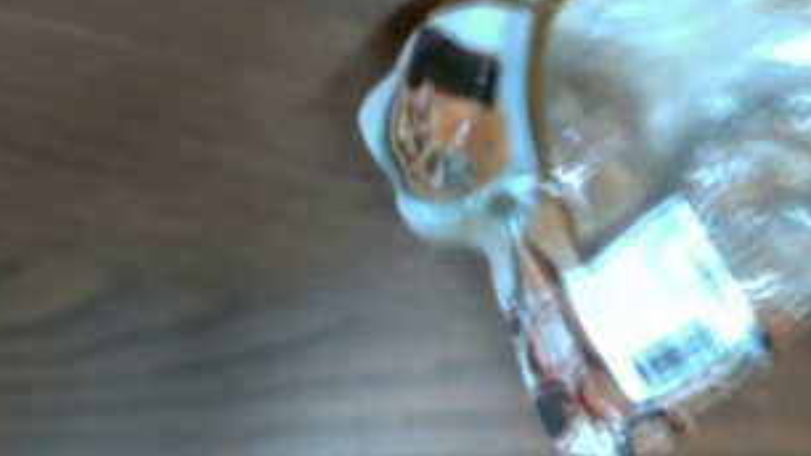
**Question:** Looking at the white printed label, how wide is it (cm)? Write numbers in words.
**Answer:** four centimetres

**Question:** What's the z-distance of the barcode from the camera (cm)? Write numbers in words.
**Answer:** twenty-two centimetres

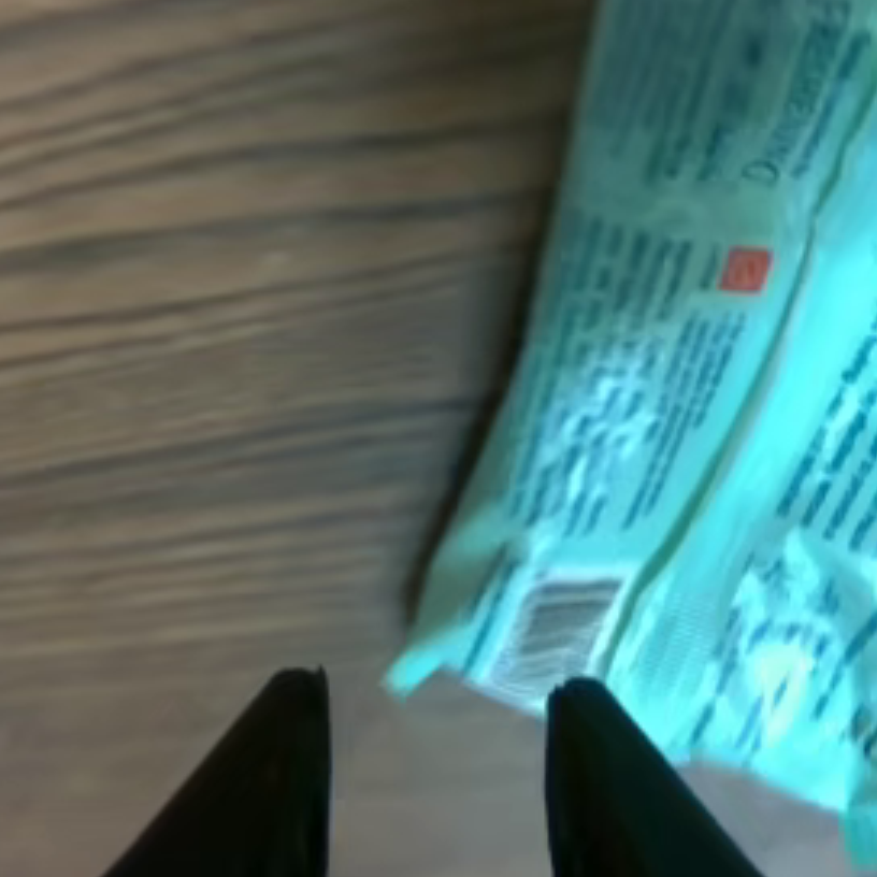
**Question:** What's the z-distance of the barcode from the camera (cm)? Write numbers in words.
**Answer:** sixteen centimetres

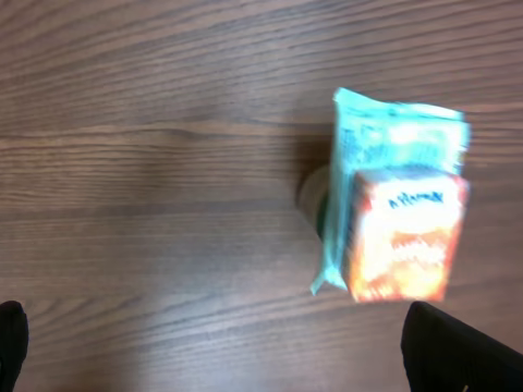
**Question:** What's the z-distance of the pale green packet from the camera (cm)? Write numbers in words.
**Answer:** twenty centimetres

